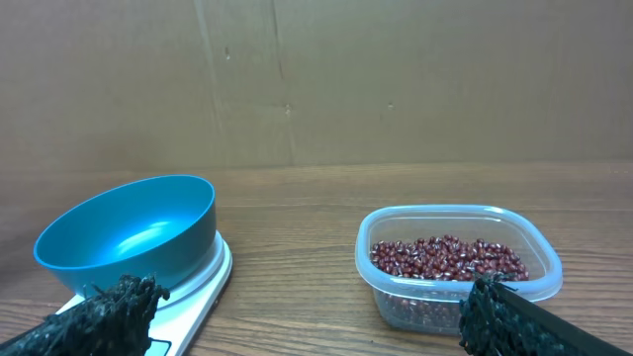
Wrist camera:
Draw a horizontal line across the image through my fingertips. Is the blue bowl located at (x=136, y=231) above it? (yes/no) Yes
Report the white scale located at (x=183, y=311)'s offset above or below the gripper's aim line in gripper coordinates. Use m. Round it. Down by 0.17 m
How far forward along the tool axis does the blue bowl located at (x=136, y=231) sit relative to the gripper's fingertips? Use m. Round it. Roughly 0.26 m
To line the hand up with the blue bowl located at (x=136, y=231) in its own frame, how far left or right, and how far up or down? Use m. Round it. Left by 0.22 m, down by 0.16 m
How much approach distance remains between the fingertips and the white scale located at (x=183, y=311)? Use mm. Roughly 153 mm
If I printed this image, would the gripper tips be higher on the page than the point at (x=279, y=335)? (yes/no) Yes
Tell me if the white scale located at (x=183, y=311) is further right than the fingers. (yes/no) No
